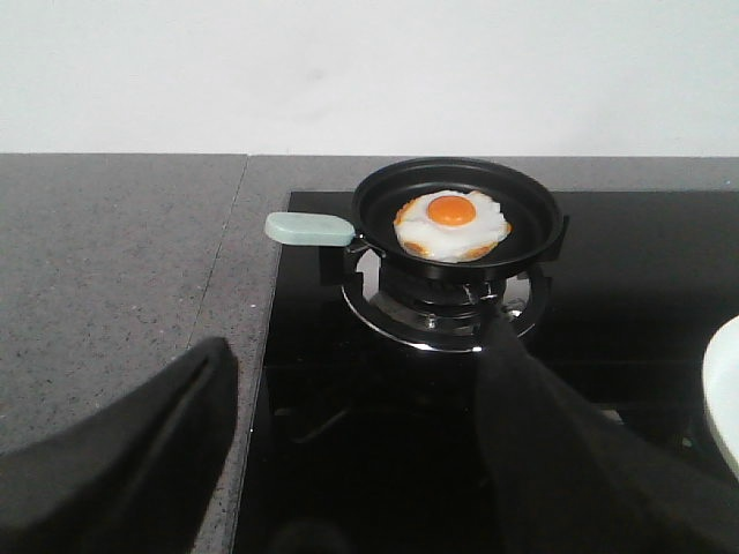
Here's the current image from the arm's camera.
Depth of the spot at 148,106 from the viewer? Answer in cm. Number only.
67
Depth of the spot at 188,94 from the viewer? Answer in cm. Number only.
66
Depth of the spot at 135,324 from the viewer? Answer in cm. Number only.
46
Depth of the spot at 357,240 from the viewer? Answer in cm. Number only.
45
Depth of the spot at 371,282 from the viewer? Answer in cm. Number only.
48
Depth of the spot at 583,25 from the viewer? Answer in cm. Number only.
63
